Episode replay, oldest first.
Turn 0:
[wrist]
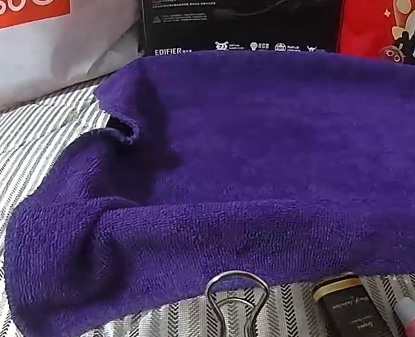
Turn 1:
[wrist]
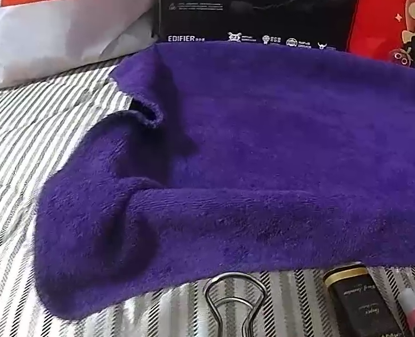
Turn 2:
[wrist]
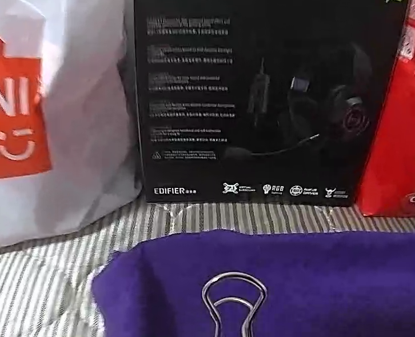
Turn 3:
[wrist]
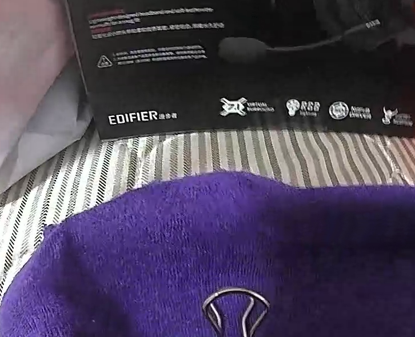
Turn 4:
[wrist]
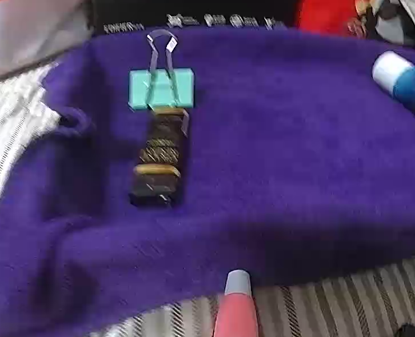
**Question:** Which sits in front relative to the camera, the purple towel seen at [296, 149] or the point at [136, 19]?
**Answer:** the purple towel seen at [296, 149]

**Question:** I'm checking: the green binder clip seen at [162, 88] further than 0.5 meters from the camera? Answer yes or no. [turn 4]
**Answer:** no

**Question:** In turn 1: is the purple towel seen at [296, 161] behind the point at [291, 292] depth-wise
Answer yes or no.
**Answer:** yes

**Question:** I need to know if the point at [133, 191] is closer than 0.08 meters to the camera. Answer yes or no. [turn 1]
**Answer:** no

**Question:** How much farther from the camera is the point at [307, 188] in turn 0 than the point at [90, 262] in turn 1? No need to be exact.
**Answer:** 0.06 meters

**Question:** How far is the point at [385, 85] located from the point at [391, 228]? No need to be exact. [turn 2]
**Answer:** 0.15 meters

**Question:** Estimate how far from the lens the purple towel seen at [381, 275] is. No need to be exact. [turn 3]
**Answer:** 0.13 meters

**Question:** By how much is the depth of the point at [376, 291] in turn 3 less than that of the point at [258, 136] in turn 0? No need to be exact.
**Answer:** 0.10 meters

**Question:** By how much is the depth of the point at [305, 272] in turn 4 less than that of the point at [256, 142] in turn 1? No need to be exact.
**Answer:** 0.09 meters

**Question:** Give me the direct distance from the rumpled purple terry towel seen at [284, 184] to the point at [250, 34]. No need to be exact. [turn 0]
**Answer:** 0.24 meters

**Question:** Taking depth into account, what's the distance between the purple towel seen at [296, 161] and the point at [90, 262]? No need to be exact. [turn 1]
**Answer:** 0.14 meters

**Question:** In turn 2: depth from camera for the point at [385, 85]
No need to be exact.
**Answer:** 0.27 meters

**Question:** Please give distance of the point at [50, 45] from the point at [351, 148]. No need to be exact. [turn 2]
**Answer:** 0.26 meters

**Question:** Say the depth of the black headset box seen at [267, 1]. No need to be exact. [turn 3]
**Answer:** 0.16 meters

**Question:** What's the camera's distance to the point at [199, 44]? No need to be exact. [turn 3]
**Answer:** 0.17 meters

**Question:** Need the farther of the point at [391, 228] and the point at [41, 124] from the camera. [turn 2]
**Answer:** the point at [391, 228]

